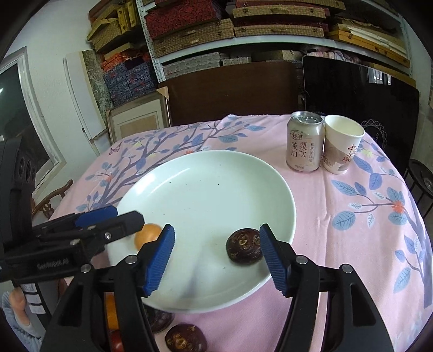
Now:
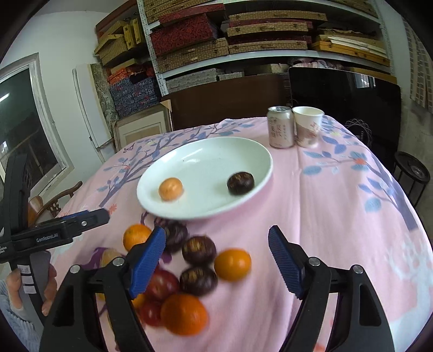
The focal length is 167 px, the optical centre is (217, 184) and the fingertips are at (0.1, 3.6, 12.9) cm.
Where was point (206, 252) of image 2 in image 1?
out of view
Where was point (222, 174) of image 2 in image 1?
[221, 212]
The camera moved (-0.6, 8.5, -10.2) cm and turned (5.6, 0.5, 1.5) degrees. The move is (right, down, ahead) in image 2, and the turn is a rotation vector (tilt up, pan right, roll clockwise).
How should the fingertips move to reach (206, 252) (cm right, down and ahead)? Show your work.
In image 1: out of view, so can't triangulate
Depth by eye ~ 18.0 cm
Right of the camera ~ -1.3 cm
Down from the camera ~ 7.7 cm
From the fingertips = (right, down, depth) - fingertips = (-1.3, 7.7, 18.0) - (0.1, 3.6, 12.9) = (-1.4, 4.1, 5.1) cm
Would closing now pinch that exact spot? no
